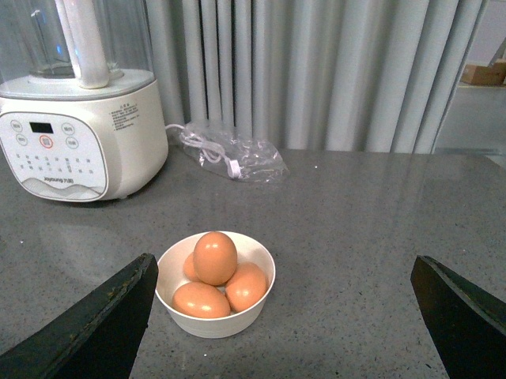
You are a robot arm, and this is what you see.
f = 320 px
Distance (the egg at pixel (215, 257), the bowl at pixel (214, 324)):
5.8 cm
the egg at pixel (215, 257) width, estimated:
4.4 cm
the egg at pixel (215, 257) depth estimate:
29.7 cm
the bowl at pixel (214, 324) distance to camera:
27.5 cm
